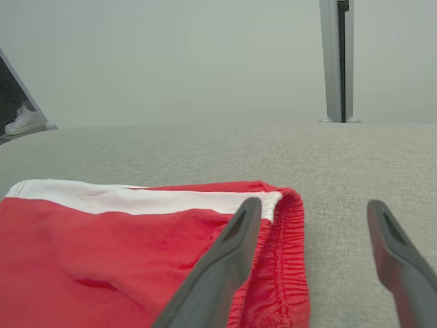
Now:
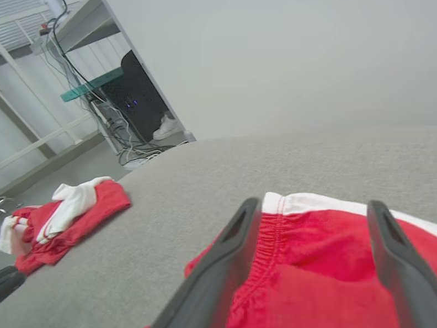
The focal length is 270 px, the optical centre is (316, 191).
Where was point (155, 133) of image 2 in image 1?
[8, 126]
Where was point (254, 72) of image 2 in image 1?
[130, 63]
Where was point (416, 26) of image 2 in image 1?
[280, 41]
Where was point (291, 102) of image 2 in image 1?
[171, 97]
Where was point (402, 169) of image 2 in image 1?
[240, 147]
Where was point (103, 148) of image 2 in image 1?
out of view
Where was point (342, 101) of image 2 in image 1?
[222, 100]
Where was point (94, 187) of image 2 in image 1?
out of view
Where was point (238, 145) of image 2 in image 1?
[102, 131]
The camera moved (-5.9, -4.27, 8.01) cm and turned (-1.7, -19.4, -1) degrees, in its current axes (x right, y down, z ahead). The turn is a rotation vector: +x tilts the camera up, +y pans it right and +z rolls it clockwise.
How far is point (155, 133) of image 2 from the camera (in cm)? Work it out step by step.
Same point in image 1: (8, 126)
Lens distortion: too large to triangulate
Estimated depth ≈ 177.5 cm
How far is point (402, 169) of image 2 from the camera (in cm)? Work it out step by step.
Same point in image 1: (240, 147)
Lens distortion: small
Corrected for the turn = (240, 147) rotated by (1.7, 19.4, 1) degrees = (334, 140)
Disparity in x = 334 - 402 = -68 px
Pixels from centre = 334 - 316 = 18 px
Depth = (focal length · move right - pixels from centre · move ahead) / disparity = (270 · (-5.9) - 18 · 8.01) / (-68) = (-1593 - 144.18) / (-68) = -1737.18 / (-68) = 25.5 cm
